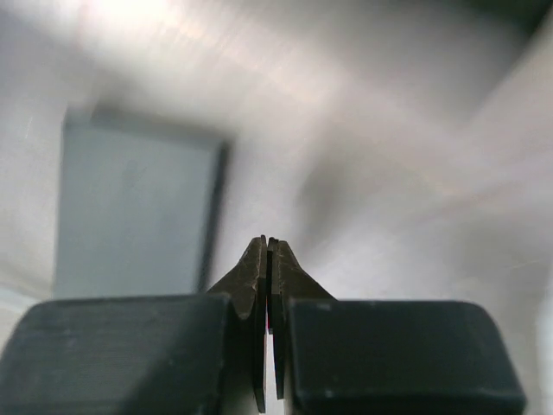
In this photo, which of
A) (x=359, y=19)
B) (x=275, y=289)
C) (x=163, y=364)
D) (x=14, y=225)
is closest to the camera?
(x=163, y=364)

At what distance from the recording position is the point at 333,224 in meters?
0.215

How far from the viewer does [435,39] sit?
0.186m

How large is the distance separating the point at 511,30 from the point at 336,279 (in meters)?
0.172

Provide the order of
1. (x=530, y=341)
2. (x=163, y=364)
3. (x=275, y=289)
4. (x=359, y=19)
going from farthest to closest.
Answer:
(x=530, y=341) → (x=359, y=19) → (x=275, y=289) → (x=163, y=364)

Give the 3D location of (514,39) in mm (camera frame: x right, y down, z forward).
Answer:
(127, -90, 180)

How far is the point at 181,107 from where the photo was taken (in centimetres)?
21.5

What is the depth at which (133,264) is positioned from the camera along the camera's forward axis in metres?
0.236

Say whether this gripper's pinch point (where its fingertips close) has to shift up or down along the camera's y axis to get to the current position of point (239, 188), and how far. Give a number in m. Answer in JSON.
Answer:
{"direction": "up", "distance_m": 0.030}

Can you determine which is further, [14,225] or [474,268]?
[14,225]

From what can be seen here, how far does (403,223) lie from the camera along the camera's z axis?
0.682 ft

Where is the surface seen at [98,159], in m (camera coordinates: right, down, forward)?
(-0.123, -0.033, 0.231)

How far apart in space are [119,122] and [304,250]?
0.149 metres

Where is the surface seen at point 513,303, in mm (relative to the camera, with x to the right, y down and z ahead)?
(146, 59, 207)

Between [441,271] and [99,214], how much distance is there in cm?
23.0

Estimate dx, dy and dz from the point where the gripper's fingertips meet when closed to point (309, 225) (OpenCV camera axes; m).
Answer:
(0.023, -0.006, 0.068)

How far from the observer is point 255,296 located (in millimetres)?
83

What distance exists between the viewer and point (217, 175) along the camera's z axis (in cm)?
22.0

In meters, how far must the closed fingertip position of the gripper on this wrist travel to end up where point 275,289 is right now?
0.060

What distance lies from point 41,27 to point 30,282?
0.184 meters

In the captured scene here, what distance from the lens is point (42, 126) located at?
232 millimetres

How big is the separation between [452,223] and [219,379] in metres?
0.203

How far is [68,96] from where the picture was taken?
0.225 m

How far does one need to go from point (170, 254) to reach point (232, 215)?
54mm

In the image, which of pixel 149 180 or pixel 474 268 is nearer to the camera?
pixel 474 268

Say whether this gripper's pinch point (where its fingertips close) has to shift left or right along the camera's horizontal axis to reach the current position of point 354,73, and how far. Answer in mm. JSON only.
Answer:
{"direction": "right", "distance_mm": 47}

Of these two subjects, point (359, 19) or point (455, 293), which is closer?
point (359, 19)
